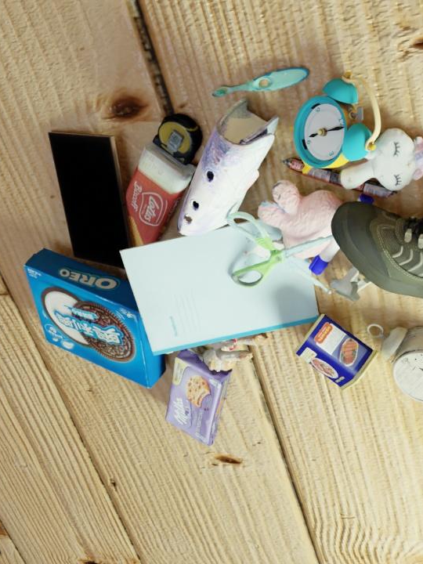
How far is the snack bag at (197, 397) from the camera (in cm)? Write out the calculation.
Opposite edges: (182, 350), (210, 445)
Real size ~ 16.9 cm
Size in pixels = sqrt((210 - 182)**2 + (445 - 350)**2) = 99 px
Focal length ~ 720 px
Depth = focal length * real size / size in pixels = 720 * 16.9 / 99 = 122.9 cm
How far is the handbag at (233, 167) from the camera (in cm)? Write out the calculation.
Opposite edges: (247, 99), (187, 236)
Real size ~ 19.1 cm
Size in pixels = sqrt((247 - 187)**2 + (236 - 99)**2) = 150 px
Depth = focal length * real size / size in pixels = 720 * 19.1 / 150 = 91.7 cm
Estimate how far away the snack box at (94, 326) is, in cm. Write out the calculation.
Opposite edges: (33, 254), (151, 386)
Real size ~ 30.2 cm
Size in pixels = sqrt((151 - 33)**2 + (386 - 254)**2) = 177 px
Depth = focal length * real size / size in pixels = 720 * 30.2 / 177 = 122.8 cm
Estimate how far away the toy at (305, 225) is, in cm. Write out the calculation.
Opposite edges: (261, 203), (342, 203)
Real size ~ 10.6 cm
Size in pixels = 342 - 261 = 81 px
Depth = focal length * real size / size in pixels = 720 * 10.6 / 81 = 94.2 cm
